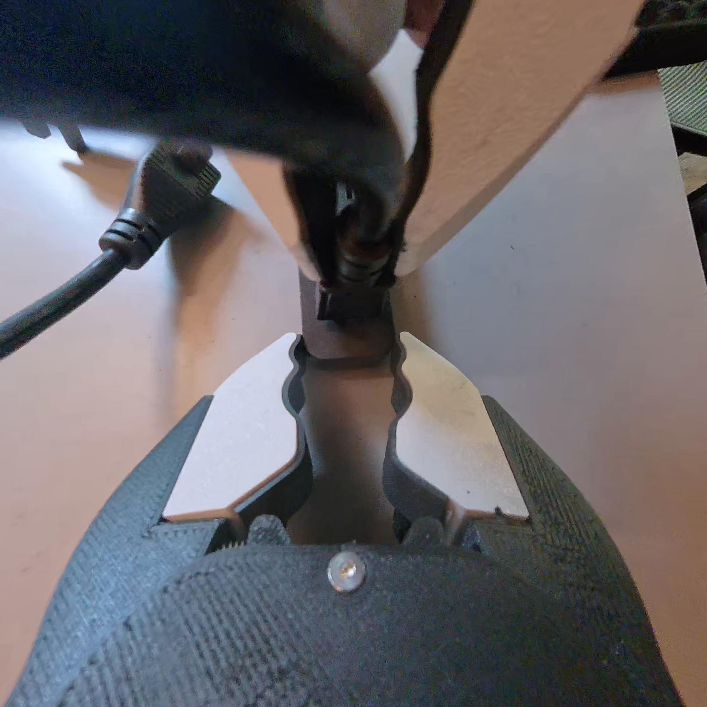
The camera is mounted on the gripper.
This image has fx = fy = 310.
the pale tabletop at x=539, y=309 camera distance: 0.16 metres.
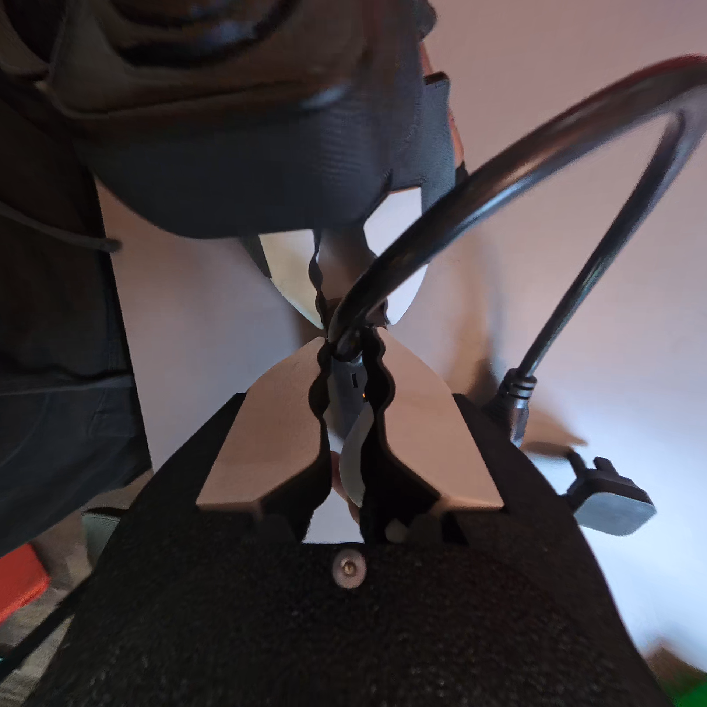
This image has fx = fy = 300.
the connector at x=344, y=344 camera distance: 0.11 metres.
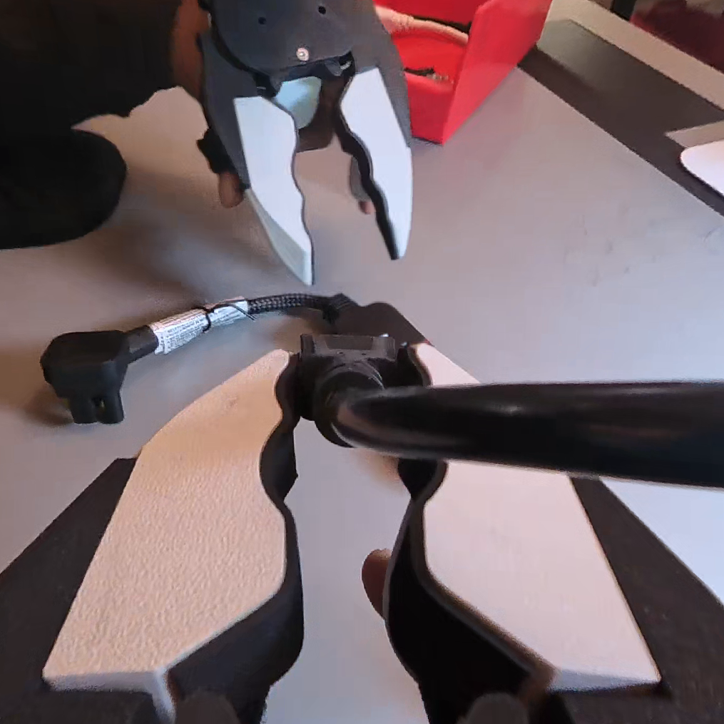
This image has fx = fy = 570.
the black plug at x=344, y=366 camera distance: 0.12 metres.
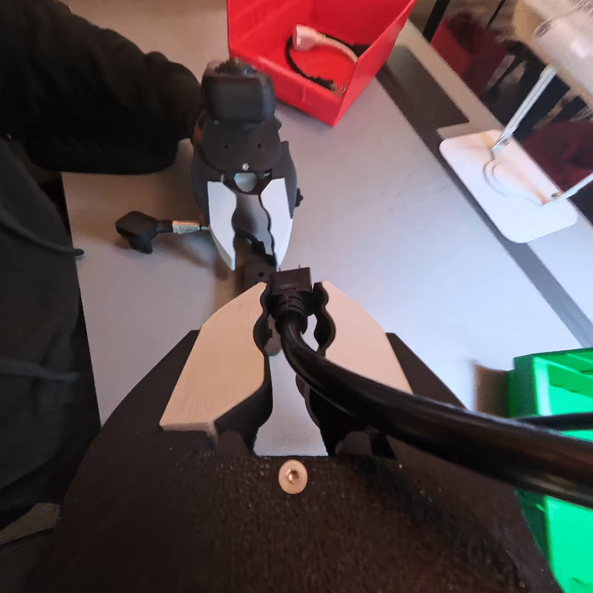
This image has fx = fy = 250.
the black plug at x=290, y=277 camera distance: 0.14 metres.
